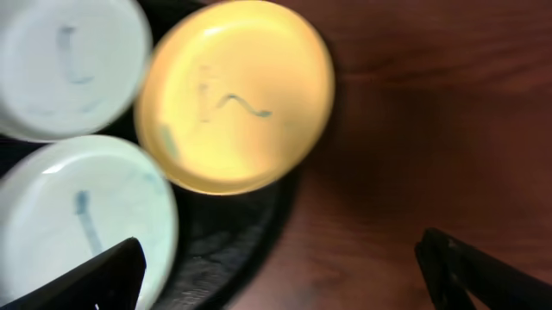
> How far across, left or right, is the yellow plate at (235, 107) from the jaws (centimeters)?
Just about 3.7 cm to the left.
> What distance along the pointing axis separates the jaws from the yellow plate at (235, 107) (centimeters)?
Still 18.1 cm.
